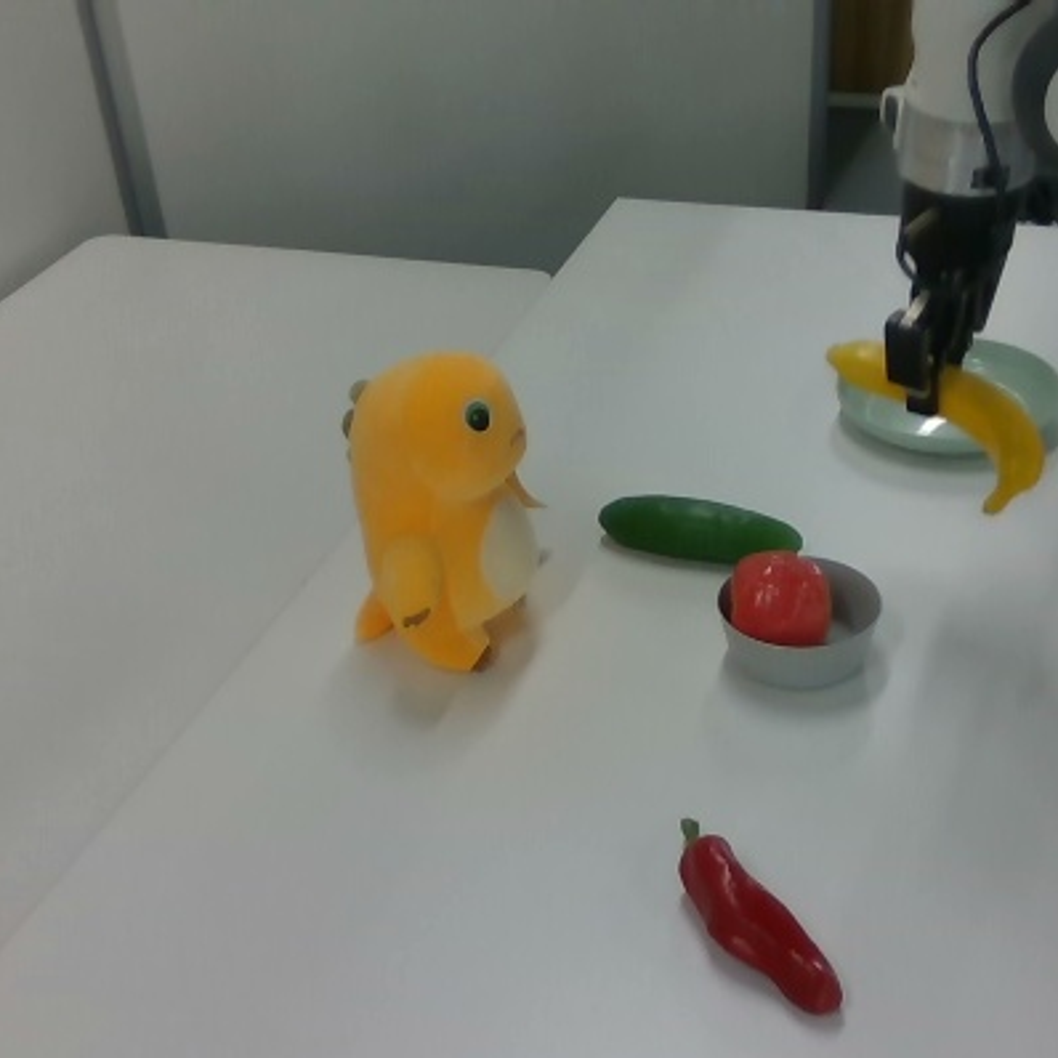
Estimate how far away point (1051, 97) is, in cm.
87.6
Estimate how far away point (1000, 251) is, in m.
1.059
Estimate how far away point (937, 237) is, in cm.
105.0
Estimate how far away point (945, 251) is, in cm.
105.3
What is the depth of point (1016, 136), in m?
0.996
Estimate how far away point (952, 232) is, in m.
1.043
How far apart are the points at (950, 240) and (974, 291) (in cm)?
7.2
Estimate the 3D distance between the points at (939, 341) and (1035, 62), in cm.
25.1
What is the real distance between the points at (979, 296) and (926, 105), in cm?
16.5
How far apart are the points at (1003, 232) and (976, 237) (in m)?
0.021
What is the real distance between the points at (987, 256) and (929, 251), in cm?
3.8
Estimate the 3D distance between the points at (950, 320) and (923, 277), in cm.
4.2
